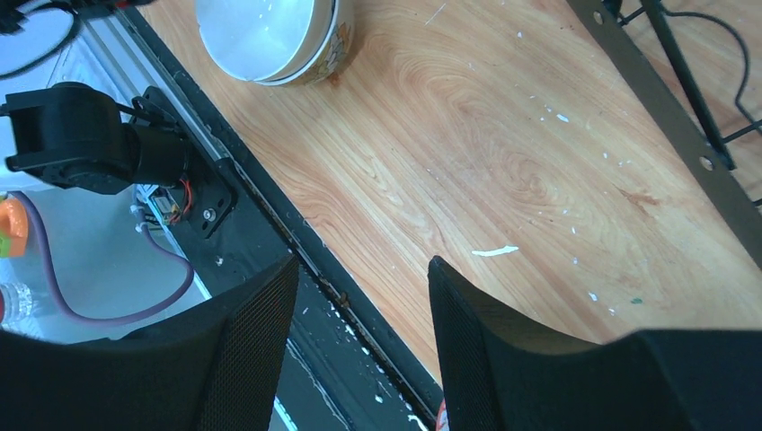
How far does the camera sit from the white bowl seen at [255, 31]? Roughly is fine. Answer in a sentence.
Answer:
I'd estimate 0.33 m.
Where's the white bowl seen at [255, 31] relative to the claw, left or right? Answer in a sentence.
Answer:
I'd say left.
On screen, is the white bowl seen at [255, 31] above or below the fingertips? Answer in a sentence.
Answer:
In the camera image, the white bowl seen at [255, 31] is above the fingertips.
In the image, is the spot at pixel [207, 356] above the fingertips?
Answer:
No.
